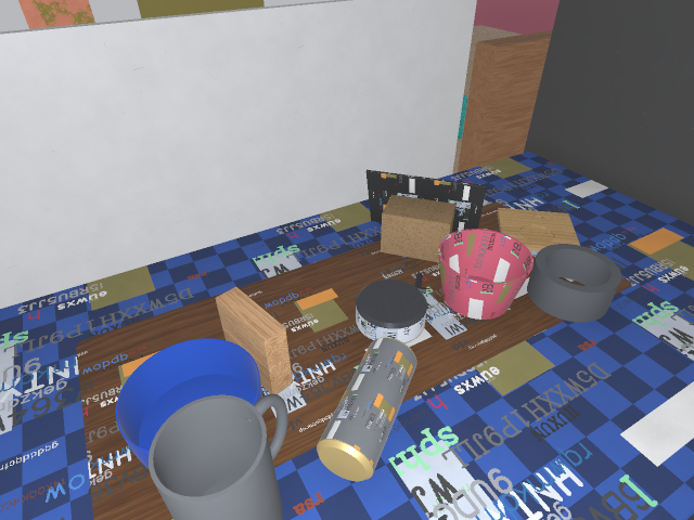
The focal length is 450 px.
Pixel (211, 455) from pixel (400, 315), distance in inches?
9.6

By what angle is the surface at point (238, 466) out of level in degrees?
90

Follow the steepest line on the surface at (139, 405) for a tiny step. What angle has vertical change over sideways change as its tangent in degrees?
84

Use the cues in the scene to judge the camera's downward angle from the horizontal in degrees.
37

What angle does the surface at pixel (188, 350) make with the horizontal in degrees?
88

